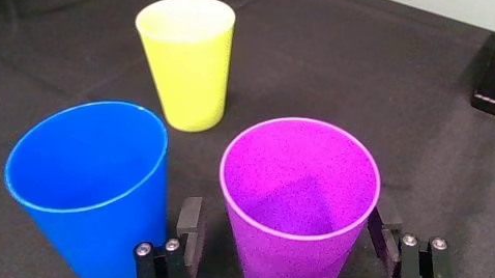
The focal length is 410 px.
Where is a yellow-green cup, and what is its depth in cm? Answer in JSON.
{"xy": [196, 93], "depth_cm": 27.3}
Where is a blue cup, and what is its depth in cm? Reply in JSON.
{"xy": [87, 170], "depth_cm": 20.7}
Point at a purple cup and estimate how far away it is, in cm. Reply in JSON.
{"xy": [301, 182], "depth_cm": 20.7}
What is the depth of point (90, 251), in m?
0.163
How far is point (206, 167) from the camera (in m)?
0.270
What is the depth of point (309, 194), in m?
0.209
